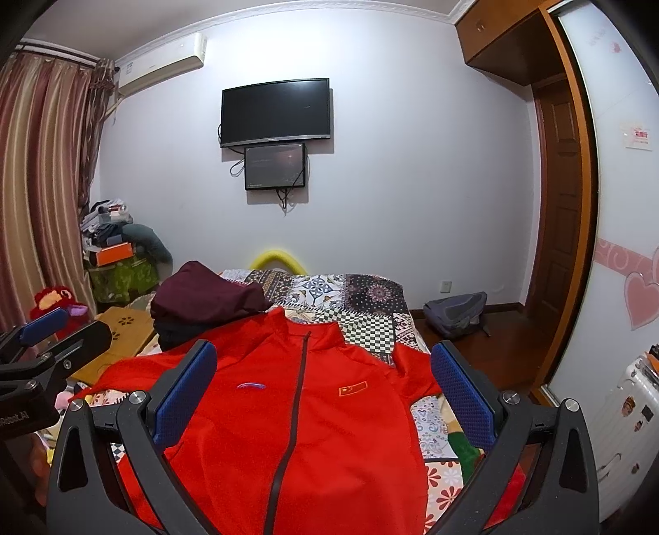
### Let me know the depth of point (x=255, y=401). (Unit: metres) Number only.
0.431

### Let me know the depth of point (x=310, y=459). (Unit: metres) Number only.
0.264

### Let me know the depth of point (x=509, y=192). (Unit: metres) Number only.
1.511

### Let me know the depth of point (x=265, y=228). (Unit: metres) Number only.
1.669

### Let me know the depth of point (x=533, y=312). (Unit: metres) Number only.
1.555

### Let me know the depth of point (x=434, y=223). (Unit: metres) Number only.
1.622

